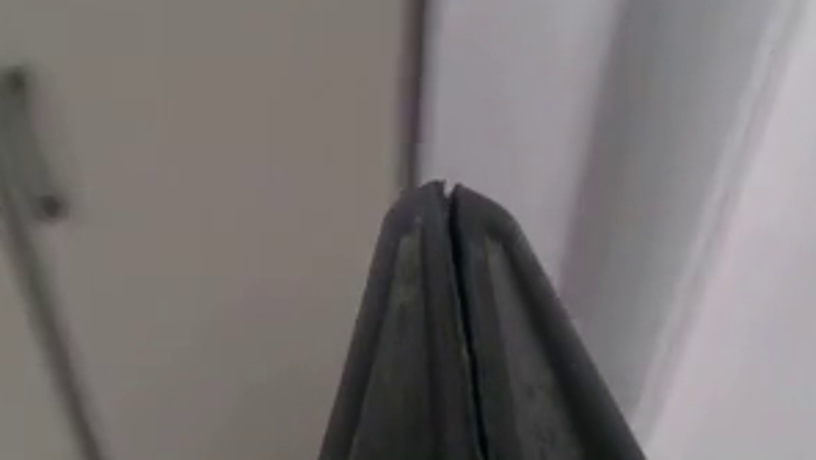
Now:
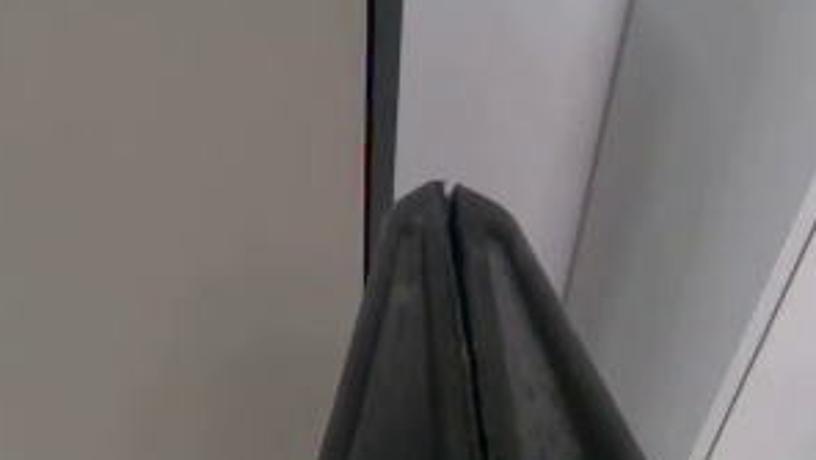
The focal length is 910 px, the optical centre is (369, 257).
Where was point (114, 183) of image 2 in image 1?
[210, 44]
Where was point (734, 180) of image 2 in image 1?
[708, 73]
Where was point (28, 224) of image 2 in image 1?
[140, 80]
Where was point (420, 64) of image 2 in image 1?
out of view
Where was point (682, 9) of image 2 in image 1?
out of view
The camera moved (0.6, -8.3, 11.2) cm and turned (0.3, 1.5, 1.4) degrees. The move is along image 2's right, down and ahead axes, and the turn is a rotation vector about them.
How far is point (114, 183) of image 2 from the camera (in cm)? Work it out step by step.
In image 1: (210, 44)
Lens distortion: small
Without the rotation = (210, 44) rotated by (-0.3, -1.5, -1.4) degrees = (180, 52)
Disparity in y = 52 − 183 = -131 px
Pixels from centre = 52 − 257 = -205 px
Depth = (focal length × move down − pixels from centre × move ahead) / disparity = (910 × (-8.3) − (-205) × 11.2) / (-131) = (-7553 − (-2296)) / (-131) = -5257 / (-131) = 40.1 cm
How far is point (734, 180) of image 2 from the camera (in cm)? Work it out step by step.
In image 1: (708, 73)
Lens distortion: small
Without the rotation = (708, 73) rotated by (-0.3, -1.5, -1.4) degrees = (676, 72)
Disparity in y = 72 − 180 = -108 px
Pixels from centre = 72 − 257 = -185 px
Depth = (focal length × move down − pixels from centre × move ahead) / disparity = (910 × (-8.3) − (-185) × 11.2) / (-108) = (-7553 − (-2072)) / (-108) = -5481 / (-108) = 50.8 cm
